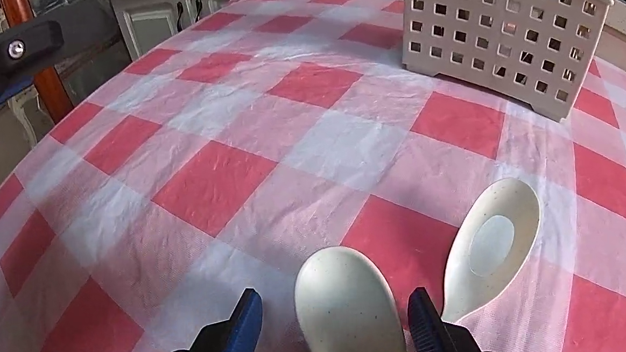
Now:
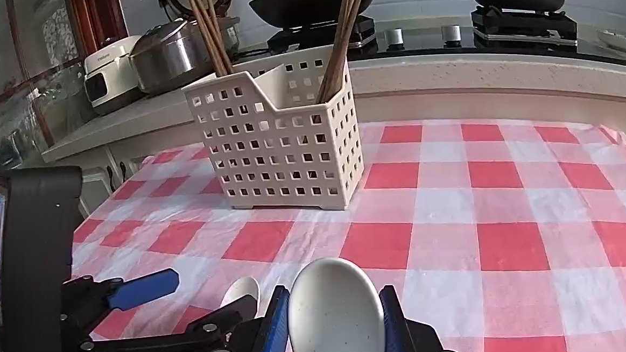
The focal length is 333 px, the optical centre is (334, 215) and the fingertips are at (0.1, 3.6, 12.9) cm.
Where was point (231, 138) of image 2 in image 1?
out of view
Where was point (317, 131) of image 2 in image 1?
[584, 21]
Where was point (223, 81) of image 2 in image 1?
out of view
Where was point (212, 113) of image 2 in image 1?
out of view
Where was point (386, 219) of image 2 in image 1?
[604, 153]
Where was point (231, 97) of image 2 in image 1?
out of view
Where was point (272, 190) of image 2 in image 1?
[482, 63]
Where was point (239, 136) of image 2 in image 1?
out of view
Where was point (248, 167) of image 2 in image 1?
[463, 23]
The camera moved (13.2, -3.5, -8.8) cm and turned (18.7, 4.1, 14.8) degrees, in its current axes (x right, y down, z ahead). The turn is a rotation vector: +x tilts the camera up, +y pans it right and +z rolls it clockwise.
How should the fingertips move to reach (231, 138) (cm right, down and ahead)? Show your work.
Match in image 1: out of view, so can't triangulate
Depth ≈ 30.8 cm
Right of the camera ≈ -10.1 cm
Down from the camera ≈ -7.5 cm
Offset = (right, down, depth) - fingertips = (-10.1, -7.5, 30.8) - (0.1, 3.6, 12.9) = (-10.2, -11.1, 17.9) cm
Would the fingertips close on that exact spot? no
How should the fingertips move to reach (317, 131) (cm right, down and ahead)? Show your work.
Match in image 1: (584, 21)
Lens distortion: too large to triangulate
Depth ≈ 27.6 cm
Right of the camera ≈ -1.4 cm
Down from the camera ≈ -7.2 cm
Offset = (right, down, depth) - fingertips = (-1.4, -7.2, 27.6) - (0.1, 3.6, 12.9) = (-1.5, -10.8, 14.7) cm
Would the fingertips close on that exact spot? no
